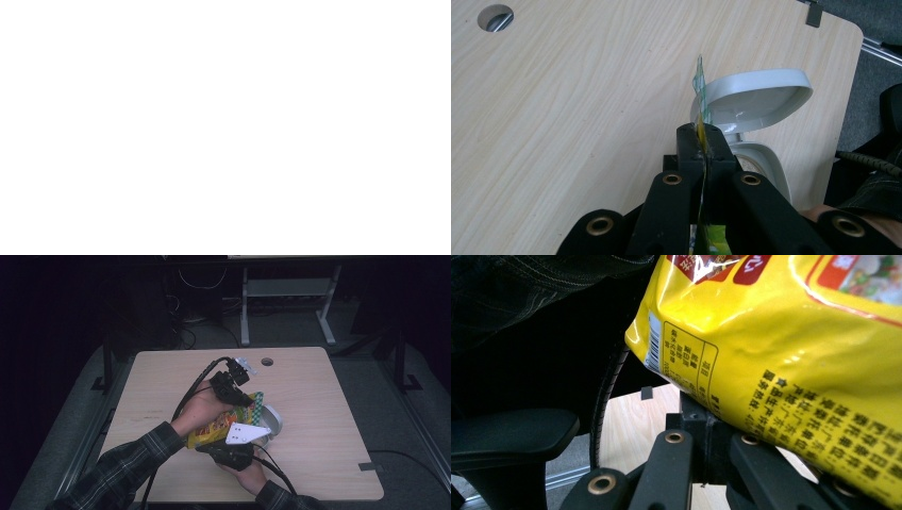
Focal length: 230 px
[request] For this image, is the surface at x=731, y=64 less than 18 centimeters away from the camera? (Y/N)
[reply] N
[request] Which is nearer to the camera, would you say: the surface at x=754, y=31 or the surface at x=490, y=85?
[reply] the surface at x=490, y=85
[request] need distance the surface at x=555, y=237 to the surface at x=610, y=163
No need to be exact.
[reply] 10 centimeters
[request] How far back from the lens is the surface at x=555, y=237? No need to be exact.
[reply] 26 centimeters
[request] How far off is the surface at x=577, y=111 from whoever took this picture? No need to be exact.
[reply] 30 centimeters
